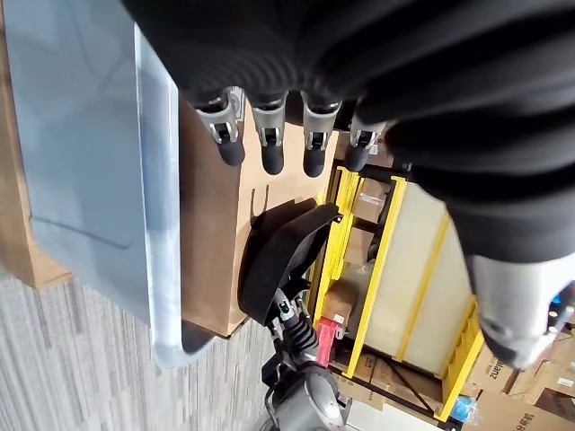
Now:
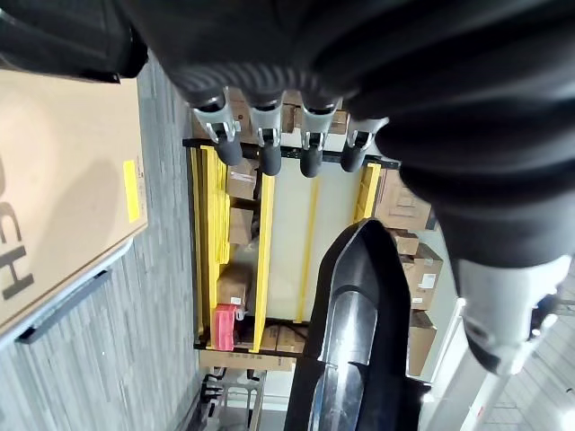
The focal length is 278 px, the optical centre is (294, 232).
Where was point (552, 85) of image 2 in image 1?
on the gripper
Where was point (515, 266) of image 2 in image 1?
on the gripper
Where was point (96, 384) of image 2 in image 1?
[220, 363]
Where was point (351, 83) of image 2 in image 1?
on the gripper
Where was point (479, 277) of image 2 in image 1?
on the gripper
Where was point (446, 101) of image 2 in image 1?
on the gripper
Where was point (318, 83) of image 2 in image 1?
on the gripper
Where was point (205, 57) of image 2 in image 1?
on the gripper
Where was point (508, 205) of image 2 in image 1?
on the gripper
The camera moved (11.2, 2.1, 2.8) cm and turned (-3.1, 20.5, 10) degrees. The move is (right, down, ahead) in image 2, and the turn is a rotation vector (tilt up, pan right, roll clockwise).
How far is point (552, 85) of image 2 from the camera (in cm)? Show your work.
Match in image 1: it moves with the camera, so can't triangulate
Estimated depth ≈ 4.5 cm
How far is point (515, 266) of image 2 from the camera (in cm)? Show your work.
Match in image 1: it moves with the camera, so can't triangulate
Estimated depth ≈ 7.3 cm
